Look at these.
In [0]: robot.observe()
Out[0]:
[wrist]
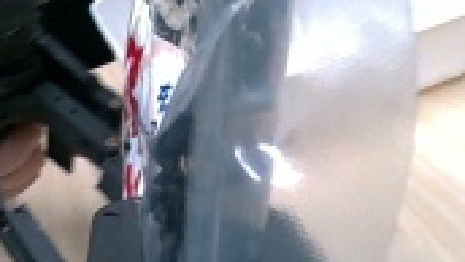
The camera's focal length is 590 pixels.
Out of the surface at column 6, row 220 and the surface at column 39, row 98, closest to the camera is the surface at column 6, row 220.
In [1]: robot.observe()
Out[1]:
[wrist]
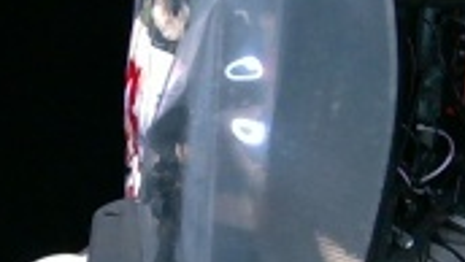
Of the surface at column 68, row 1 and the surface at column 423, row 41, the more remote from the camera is the surface at column 423, row 41.
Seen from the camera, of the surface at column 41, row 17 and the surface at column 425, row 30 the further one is the surface at column 425, row 30.
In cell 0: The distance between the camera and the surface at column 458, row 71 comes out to 16.2 inches.
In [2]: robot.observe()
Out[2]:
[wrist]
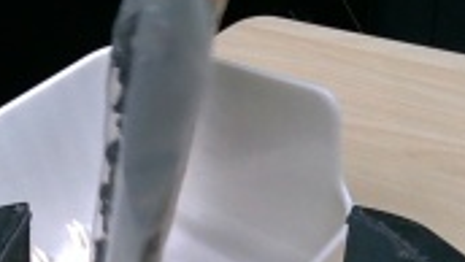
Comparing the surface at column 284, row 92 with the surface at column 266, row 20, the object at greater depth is the surface at column 266, row 20.
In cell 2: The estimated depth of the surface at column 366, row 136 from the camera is 14.0 inches.
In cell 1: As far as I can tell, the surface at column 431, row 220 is 65.5 inches from the camera.
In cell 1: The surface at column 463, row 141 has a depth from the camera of 68.9 inches.
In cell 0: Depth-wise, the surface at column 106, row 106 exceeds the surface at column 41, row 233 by 2.1 inches.
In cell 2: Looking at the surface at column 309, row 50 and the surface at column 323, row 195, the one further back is the surface at column 309, row 50.
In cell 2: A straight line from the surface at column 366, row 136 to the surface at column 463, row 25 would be 41.5 inches long.
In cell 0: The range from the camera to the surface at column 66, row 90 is 10.7 inches.
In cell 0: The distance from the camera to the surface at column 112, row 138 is 10.2 inches.
